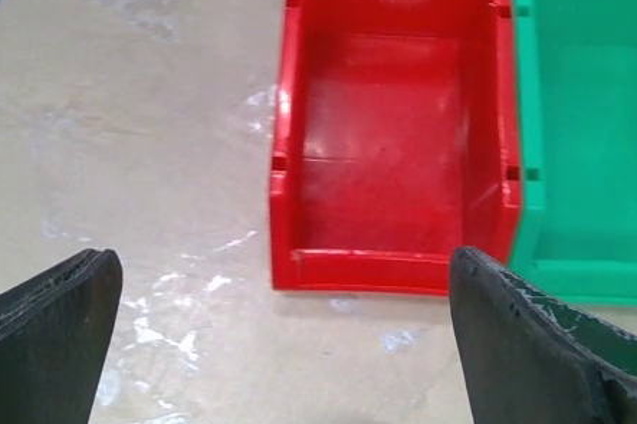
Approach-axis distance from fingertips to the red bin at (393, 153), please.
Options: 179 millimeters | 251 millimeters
179 millimeters
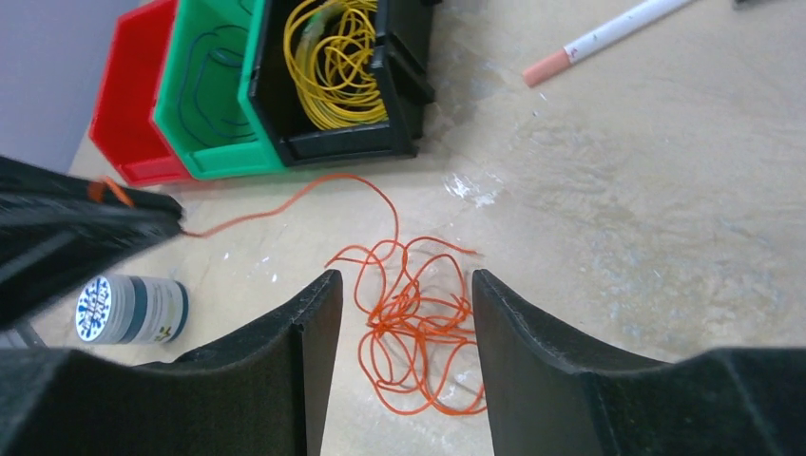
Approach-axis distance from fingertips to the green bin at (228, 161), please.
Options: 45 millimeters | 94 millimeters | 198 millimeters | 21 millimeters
198 millimeters
